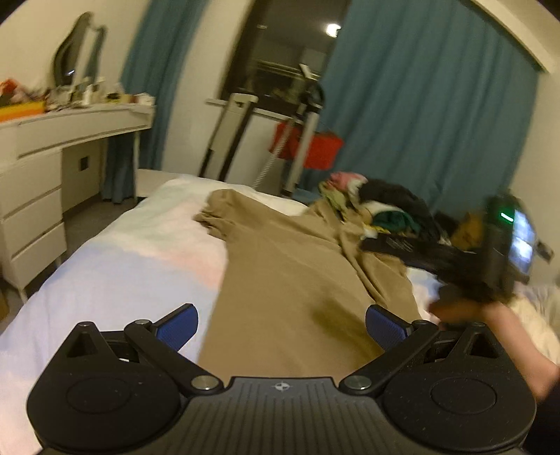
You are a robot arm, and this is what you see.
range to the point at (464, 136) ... 1.42 m.
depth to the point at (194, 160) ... 1.79 m.
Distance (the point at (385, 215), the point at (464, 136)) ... 0.98 m.
